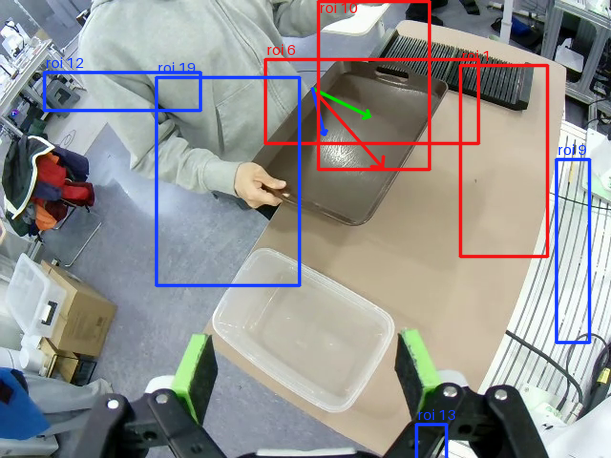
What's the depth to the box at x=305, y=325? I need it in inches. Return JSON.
{"estimate_in": 29}
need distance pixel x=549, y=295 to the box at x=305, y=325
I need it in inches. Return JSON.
{"estimate_in": 24}
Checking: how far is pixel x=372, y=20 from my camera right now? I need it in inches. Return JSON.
{"estimate_in": 42}
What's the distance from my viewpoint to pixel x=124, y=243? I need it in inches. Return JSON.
{"estimate_in": 84}
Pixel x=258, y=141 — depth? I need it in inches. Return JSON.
{"estimate_in": 32}
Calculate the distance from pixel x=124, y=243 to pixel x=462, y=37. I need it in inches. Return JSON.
{"estimate_in": 88}
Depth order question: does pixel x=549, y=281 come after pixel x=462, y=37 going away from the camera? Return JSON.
{"estimate": false}
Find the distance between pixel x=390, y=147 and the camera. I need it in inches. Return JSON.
{"estimate_in": 26}
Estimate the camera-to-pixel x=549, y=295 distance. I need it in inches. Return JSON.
{"estimate_in": 28}
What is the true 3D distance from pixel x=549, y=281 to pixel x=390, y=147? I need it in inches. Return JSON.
{"estimate_in": 21}
